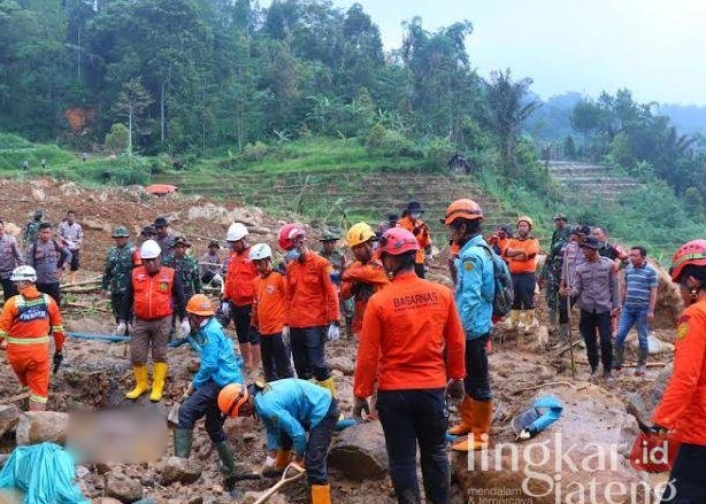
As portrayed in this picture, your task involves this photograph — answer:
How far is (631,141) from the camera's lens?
52390mm

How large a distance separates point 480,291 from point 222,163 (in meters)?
34.2

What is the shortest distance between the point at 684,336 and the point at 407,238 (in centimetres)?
156

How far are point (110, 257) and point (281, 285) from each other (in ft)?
9.06

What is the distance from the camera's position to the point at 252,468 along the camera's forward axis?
5562 millimetres

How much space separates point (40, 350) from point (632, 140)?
5271 cm

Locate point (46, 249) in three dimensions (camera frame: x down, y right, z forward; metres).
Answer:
(-0.03, -3.81, 8.47)

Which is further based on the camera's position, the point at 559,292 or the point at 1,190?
the point at 1,190

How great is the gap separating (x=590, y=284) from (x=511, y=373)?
1.48 m

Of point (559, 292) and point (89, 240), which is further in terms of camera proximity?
point (89, 240)

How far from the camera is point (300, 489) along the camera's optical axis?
4.98 m

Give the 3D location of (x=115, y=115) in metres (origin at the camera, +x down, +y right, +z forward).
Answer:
(-8.72, -15.14, 43.85)

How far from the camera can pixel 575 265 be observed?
817 centimetres

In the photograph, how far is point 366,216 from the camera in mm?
29164

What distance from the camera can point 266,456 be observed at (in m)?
5.81

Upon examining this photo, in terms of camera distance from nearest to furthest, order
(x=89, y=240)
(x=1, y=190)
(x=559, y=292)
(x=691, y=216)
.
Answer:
(x=559, y=292) < (x=89, y=240) < (x=1, y=190) < (x=691, y=216)

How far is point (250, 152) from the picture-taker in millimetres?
37751

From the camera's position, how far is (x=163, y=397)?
7.35 metres

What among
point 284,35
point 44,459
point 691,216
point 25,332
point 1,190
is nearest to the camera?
point 44,459

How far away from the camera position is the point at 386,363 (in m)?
4.06

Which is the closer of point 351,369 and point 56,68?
point 351,369

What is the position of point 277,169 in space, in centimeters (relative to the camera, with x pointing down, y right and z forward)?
(-415, -379, 3486)

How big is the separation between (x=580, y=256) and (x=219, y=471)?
499 cm
